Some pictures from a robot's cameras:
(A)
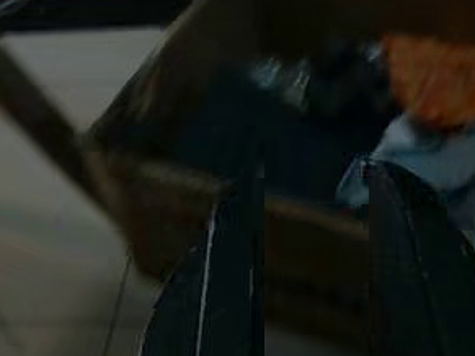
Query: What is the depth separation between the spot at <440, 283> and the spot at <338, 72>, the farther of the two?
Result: Around 20.4 inches.
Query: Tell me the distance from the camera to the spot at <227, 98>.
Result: Around 22.7 inches.
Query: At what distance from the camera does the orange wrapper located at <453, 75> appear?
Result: Around 21.9 inches.
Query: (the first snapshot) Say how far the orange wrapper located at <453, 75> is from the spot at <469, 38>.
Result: Around 4.2 inches.
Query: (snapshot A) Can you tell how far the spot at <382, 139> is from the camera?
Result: Around 22.3 inches.
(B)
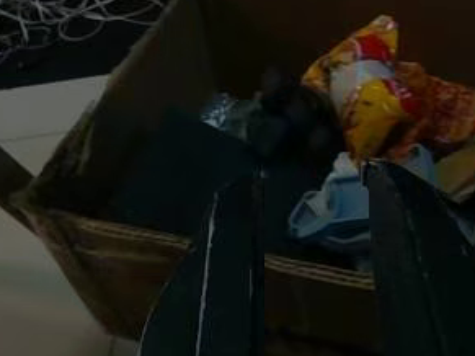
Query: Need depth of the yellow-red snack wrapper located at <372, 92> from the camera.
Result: Around 20.4 inches.
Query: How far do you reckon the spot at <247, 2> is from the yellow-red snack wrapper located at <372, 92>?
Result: Around 8.0 inches.
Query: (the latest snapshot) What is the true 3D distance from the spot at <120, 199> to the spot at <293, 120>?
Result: Around 6.3 inches.
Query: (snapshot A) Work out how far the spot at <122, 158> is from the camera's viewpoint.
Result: Around 17.8 inches.
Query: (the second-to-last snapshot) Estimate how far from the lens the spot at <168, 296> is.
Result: Around 3.2 inches.
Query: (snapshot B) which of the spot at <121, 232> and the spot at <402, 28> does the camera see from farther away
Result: The spot at <402, 28>.
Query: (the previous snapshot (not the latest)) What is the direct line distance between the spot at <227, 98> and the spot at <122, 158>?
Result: Around 6.0 inches.
